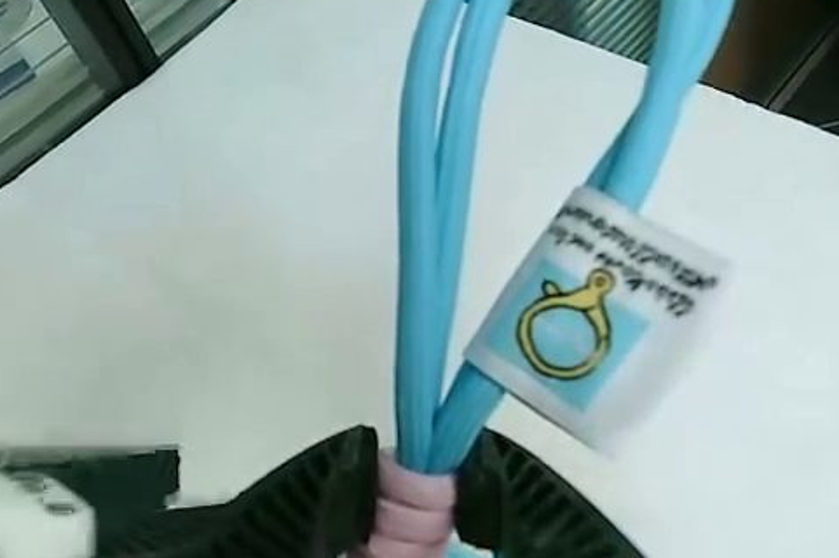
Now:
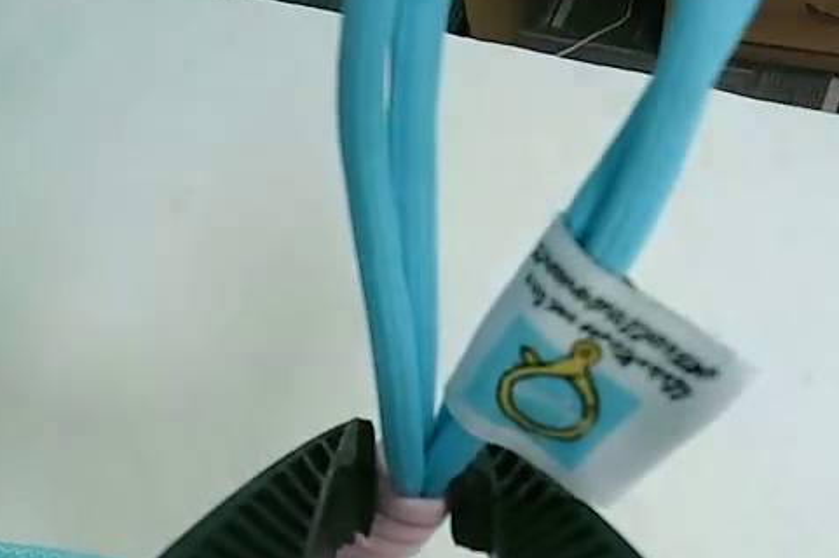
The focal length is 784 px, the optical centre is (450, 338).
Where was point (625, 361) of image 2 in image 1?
moved
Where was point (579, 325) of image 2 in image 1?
moved
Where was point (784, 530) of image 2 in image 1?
out of view
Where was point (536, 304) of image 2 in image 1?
moved
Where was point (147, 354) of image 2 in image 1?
hidden
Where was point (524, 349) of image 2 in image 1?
moved
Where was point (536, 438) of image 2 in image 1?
moved
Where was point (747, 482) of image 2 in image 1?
out of view
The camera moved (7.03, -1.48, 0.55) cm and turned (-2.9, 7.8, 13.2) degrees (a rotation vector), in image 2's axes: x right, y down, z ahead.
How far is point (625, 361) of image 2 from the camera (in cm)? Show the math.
Match in image 1: it moved, so can't triangulate
Depth by eye: about 11.1 cm
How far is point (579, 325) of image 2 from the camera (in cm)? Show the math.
Match in image 1: it moved, so can't triangulate
Depth by eye: about 11.1 cm
